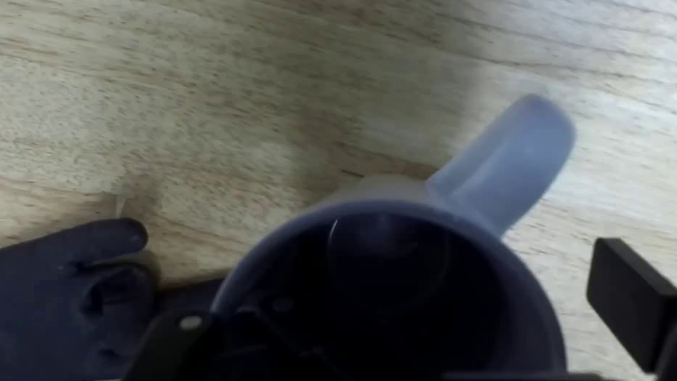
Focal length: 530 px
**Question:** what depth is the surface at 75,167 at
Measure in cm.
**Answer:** 25.8

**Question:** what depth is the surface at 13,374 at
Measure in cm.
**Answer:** 26.2

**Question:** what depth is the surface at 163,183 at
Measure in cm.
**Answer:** 25.5

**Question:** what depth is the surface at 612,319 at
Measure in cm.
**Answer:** 14.3

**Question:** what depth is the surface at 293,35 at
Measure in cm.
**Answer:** 23.8

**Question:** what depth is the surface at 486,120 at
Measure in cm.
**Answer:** 23.5

